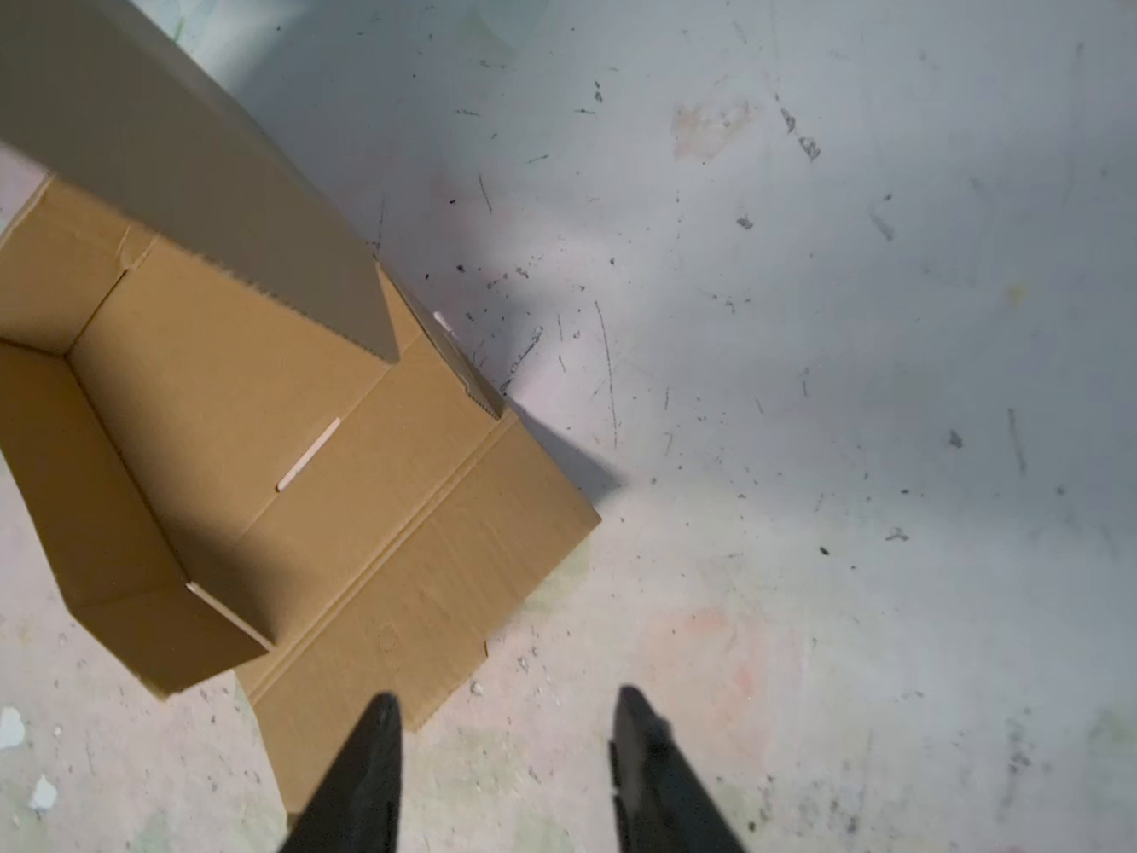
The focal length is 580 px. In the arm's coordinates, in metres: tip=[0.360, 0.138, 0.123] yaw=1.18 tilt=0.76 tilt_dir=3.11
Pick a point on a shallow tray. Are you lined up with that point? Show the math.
Shallow tray: pixel (214, 422)
Spot straight below the gripper: (600, 624)
Error right in the image ≈ -0.172 m
Error up in the image ≈ 0.073 m
Image right, in the arm's axes = (cos(yaw), sin(yaw)) = (cos(1.18), sin(1.18)) = (0.381, 0.925)
Image up, in the arm's axes = (-sin(yaw), cos(yaw)) = (-0.925, 0.381)
Move = error right · image right + error up · image up = -0.172 · (0.381, 0.925) + 0.073 · (-0.925, 0.381) = (-0.133, -0.131) m
New position = tip + move = (0.360, 0.138) + (-0.133, -0.131) = (0.227, 0.007) m
Distance to move = √((-0.133)² + (-0.131)²) = 0.187 m
Lined up (within 0.02 m)? 0.187 ≥ 0.02, so no
